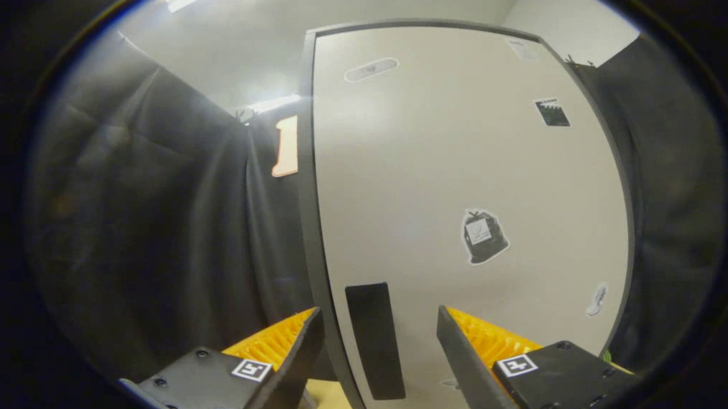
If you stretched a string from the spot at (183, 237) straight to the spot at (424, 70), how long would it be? 81.7 centimeters
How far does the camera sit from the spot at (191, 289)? 56.1 centimeters
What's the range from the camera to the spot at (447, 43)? 21.2 centimeters
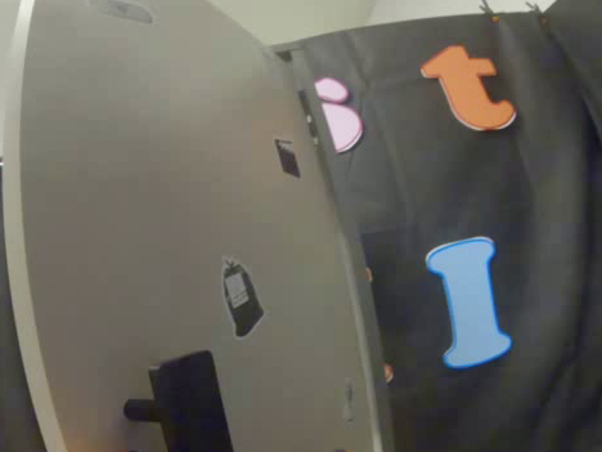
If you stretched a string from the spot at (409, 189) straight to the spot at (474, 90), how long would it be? 33.0 centimeters
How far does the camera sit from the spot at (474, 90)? 89.8 centimeters
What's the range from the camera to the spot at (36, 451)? 83.3 centimeters
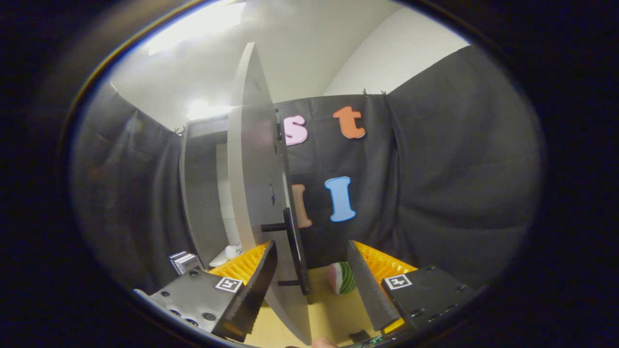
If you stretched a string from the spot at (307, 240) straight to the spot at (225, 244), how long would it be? 51.8 centimeters
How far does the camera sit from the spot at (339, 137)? 96.0 centimeters
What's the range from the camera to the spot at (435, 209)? 61.5 centimeters
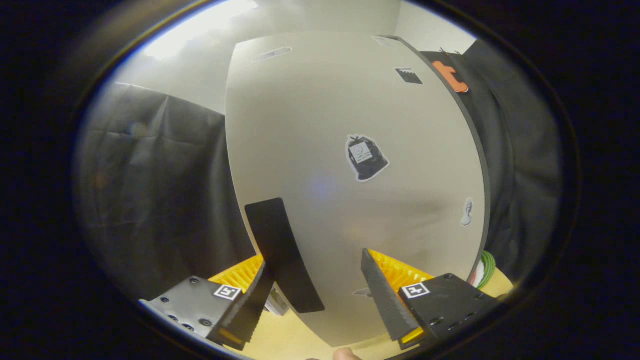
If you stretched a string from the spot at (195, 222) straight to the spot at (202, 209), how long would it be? 8.6 centimeters
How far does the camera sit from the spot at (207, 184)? 68.8 centimeters
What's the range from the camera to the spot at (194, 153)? 63.1 centimeters
